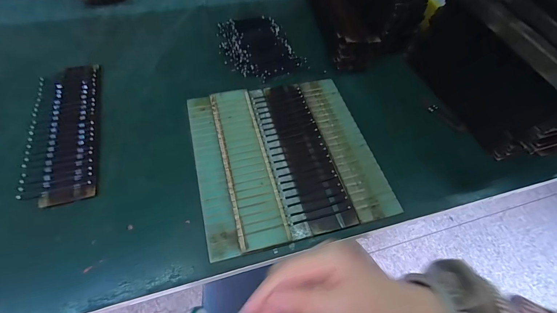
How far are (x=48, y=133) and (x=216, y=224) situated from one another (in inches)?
11.31

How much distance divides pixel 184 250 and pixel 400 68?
47.8cm

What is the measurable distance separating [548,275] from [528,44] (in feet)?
3.972

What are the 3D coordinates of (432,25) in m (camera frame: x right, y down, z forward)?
(0.270, -0.231, 0.496)

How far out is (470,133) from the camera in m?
0.468

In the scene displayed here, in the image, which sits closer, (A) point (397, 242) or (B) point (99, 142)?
(B) point (99, 142)

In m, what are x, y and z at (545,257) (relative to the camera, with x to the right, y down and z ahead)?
(1.096, 0.417, 1.158)

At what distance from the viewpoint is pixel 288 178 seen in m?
0.401

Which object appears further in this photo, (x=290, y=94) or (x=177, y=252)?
(x=290, y=94)

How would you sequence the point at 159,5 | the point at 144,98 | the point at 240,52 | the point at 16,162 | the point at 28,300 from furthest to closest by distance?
1. the point at 159,5
2. the point at 240,52
3. the point at 144,98
4. the point at 16,162
5. the point at 28,300

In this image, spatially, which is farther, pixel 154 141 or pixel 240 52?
pixel 240 52

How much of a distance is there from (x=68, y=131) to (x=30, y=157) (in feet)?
0.186

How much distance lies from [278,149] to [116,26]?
42.9 centimetres

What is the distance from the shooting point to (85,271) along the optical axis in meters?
0.322

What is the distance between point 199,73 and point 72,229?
0.998ft

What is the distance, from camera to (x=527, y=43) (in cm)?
39.9

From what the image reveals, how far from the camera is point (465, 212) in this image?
122.8 cm

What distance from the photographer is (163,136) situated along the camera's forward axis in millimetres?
428

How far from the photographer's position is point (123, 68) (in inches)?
19.39

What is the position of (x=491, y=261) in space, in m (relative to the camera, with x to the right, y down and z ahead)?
(0.852, 0.420, 1.131)

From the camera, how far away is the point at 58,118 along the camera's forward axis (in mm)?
428

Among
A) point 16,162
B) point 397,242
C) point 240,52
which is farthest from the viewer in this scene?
point 397,242

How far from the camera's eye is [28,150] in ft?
1.288
